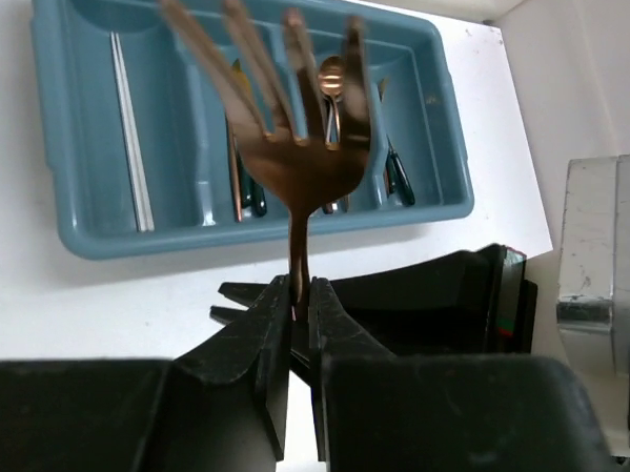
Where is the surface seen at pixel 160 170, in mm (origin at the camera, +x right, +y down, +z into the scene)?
(-175, -74, 466)

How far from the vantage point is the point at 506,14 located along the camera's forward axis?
83.8 cm

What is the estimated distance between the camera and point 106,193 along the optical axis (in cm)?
42.4

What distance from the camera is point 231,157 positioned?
1.670 ft

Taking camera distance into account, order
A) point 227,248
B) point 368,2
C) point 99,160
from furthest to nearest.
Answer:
1. point 368,2
2. point 227,248
3. point 99,160

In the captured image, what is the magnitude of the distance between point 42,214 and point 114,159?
3.54 inches

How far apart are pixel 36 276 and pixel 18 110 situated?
171 mm

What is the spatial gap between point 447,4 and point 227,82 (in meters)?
0.787

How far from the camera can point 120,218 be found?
435 mm

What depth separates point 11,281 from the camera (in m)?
0.391

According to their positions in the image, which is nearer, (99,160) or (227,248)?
(99,160)

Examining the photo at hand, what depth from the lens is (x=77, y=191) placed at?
351 millimetres

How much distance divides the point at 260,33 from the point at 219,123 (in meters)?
0.127

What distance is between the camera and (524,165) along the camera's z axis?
816 millimetres

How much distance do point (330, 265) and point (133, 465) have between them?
21.07 inches

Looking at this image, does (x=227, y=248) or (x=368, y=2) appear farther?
(x=368, y=2)

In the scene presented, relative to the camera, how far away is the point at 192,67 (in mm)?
434

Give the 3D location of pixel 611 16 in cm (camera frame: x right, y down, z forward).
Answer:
(50.1, -37.1, 69.0)

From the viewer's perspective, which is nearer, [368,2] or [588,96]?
[368,2]

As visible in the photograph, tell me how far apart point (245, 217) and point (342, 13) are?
29.5 centimetres

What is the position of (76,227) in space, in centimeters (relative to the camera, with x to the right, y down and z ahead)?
(-20.0, -0.7, 34.4)

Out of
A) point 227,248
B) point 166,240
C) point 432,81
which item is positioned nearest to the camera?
point 166,240

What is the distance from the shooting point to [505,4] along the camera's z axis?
2.644 feet
